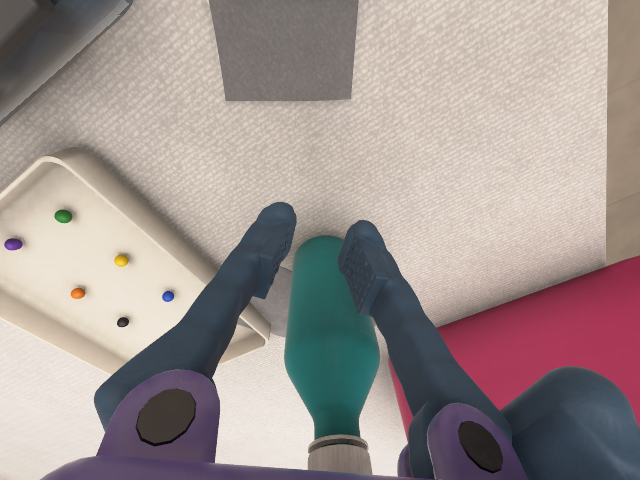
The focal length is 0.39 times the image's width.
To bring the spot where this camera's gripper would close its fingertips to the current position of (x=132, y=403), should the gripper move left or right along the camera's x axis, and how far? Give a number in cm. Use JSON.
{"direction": "left", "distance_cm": 3.3}

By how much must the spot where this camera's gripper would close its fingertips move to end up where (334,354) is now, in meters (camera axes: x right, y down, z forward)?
(0.008, 0.061, 0.002)

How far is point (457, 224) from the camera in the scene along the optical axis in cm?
22.5

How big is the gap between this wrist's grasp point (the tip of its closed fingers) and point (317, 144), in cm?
8.2

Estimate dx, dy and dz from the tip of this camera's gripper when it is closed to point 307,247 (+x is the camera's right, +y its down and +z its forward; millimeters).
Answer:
(-9, 7, 80)

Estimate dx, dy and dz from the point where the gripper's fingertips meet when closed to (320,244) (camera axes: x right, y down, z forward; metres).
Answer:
(0.001, 0.005, 0.076)

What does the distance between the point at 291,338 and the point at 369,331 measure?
0.045 m

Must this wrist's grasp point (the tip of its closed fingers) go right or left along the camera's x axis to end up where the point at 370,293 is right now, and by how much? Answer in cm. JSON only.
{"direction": "right", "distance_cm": 2.1}

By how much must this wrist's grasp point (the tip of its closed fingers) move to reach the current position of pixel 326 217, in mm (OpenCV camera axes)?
(6, -17, 82)

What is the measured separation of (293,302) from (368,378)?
0.065 metres

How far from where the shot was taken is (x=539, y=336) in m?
0.238

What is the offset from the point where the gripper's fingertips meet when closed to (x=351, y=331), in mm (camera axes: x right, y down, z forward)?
(18, 51, 10)

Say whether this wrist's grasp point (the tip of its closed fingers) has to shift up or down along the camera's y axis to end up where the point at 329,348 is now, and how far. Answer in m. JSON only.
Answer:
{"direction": "down", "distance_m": 0.058}

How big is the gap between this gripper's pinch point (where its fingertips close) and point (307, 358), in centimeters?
6.4

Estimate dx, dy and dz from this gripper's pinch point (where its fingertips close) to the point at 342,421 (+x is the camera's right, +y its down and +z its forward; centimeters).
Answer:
(1.1, 8.5, -1.2)

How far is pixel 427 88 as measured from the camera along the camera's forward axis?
0.168m

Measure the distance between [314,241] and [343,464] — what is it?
142mm

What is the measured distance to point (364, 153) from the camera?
0.623ft

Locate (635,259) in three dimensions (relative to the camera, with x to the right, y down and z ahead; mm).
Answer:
(286, 18, 243)

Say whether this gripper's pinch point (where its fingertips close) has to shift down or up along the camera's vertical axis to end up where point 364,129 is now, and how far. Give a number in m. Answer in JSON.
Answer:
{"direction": "up", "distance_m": 0.073}
